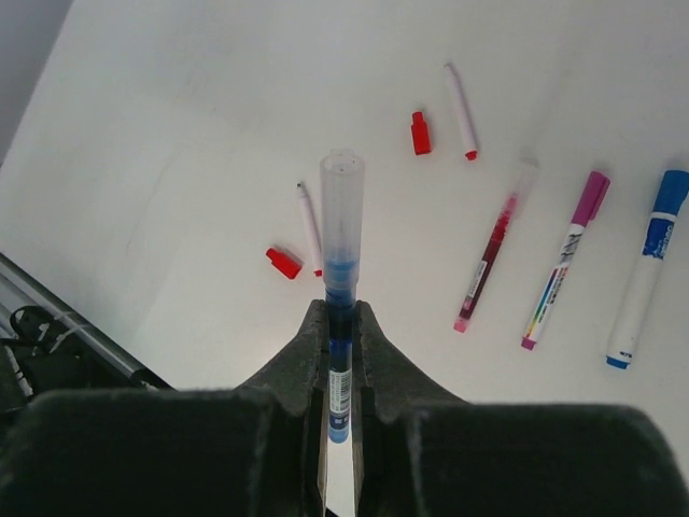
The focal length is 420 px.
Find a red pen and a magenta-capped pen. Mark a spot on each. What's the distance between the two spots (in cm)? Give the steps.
Red pen: at (515, 199), depth: about 32.6 cm
Magenta-capped pen: at (596, 185), depth: about 30.5 cm
Gap in the image plane: about 5.2 cm
Depth gap = 32.6 - 30.5 = 2.1 cm
Total distance = sqrt(gap in the image plane^2 + depth gap^2) = sqrt(5.2^2 + 2.1^2) = 5.6 cm
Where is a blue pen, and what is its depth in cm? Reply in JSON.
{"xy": [342, 259], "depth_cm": 12.3}
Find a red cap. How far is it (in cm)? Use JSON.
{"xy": [285, 264], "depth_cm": 37.4}
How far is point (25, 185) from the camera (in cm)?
49.0
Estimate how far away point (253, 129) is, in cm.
40.2
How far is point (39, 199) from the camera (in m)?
0.482
